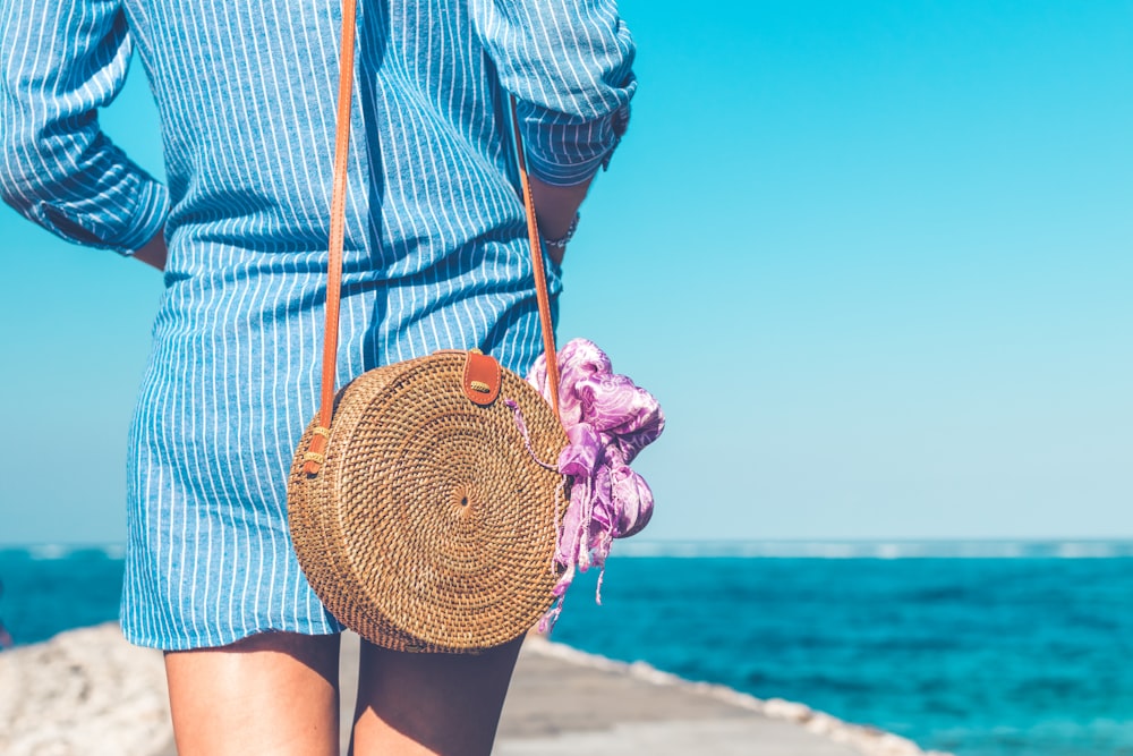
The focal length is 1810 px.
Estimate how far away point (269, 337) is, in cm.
121.4
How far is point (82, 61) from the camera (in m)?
1.31
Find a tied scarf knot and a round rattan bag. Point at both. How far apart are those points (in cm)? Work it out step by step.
Tied scarf knot: pixel (597, 459), depth ≈ 124.8 cm
Round rattan bag: pixel (433, 504), depth ≈ 119.0 cm
Offset in the image plane ≈ 11.2 cm
Depth offset = 124.8 − 119.0 = 5.8 cm
Distance = √(offset in the image plane² + depth offset²) = √(11.2² + 5.8²) = 12.6 cm
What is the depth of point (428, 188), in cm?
125.0
